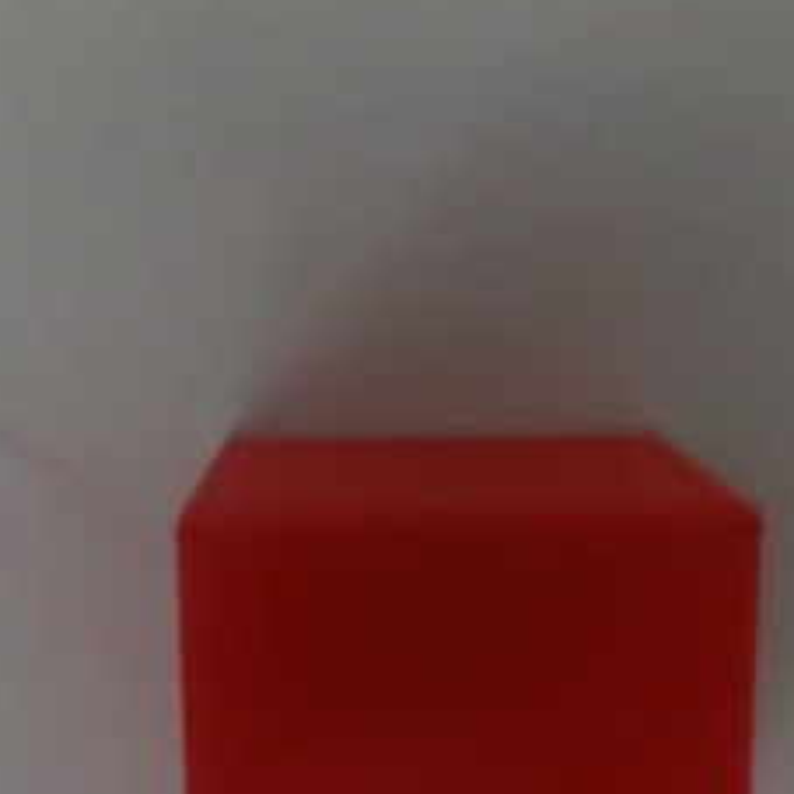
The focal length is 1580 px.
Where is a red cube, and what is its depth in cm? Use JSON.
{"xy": [470, 606], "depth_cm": 13.0}
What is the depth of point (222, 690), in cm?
13.0
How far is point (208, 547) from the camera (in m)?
0.129
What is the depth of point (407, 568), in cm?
12.9
